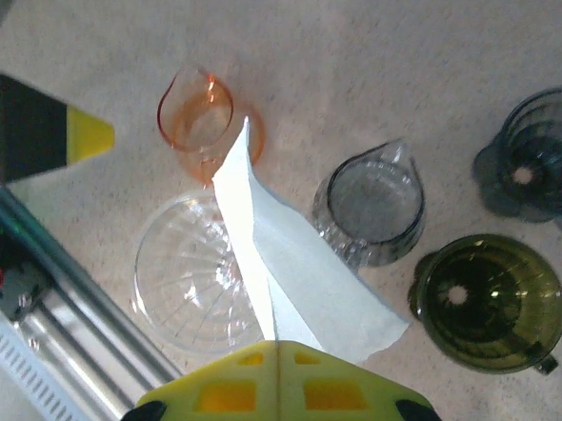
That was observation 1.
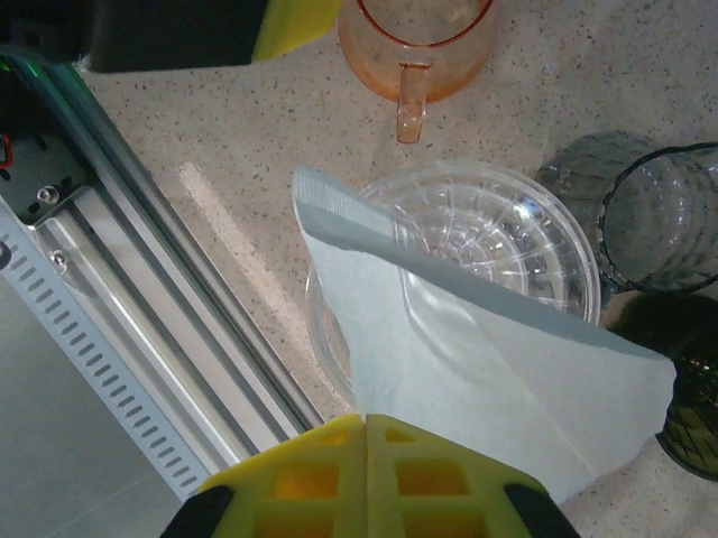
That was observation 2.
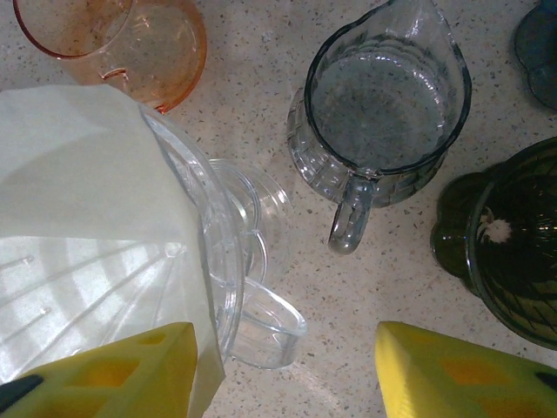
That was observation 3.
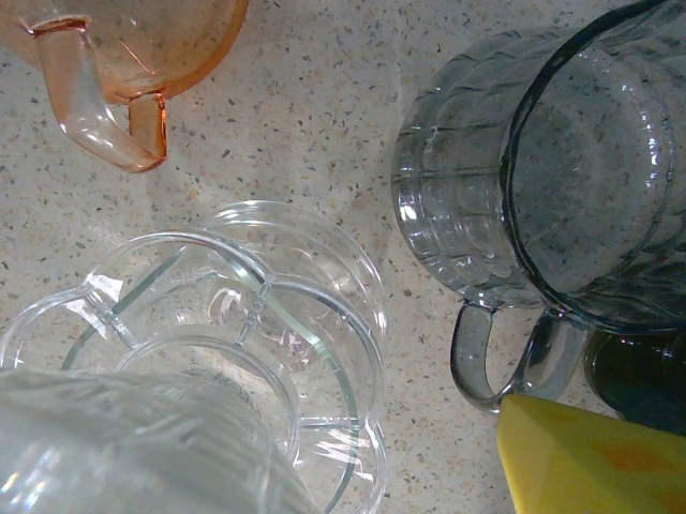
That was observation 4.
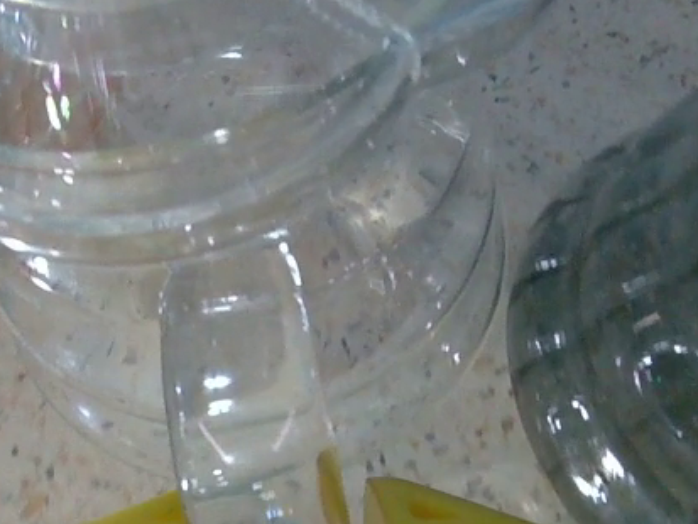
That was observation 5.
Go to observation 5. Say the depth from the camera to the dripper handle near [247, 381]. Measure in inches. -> About 5.6 inches.
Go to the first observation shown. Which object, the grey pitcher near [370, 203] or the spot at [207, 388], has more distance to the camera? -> The grey pitcher near [370, 203].
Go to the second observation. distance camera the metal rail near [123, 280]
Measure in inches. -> About 13.8 inches.
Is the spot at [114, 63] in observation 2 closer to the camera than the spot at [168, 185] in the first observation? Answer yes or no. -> Yes.
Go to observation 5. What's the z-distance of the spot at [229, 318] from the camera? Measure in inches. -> About 5.8 inches.
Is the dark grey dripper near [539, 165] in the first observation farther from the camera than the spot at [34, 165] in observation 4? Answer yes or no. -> Yes.
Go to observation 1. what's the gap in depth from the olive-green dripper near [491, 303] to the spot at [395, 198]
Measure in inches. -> About 2.0 inches.
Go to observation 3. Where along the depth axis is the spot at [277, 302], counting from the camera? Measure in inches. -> About 10.4 inches.
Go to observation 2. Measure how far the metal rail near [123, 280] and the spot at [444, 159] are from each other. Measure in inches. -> About 10.6 inches.
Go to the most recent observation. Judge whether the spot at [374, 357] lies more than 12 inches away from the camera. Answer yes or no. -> No.
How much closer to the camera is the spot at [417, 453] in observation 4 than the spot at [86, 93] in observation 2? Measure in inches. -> 4.4 inches.
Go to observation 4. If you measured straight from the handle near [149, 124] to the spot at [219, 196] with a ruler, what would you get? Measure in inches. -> About 1.8 inches.
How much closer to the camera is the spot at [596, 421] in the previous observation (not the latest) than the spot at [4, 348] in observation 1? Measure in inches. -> 14.2 inches.
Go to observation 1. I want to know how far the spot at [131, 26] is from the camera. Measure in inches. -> About 18.7 inches.
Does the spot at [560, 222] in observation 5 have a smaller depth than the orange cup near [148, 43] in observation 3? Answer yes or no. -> Yes.
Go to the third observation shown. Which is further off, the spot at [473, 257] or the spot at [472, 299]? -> The spot at [472, 299].
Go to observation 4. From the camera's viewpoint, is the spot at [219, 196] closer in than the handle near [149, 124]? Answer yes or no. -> No.
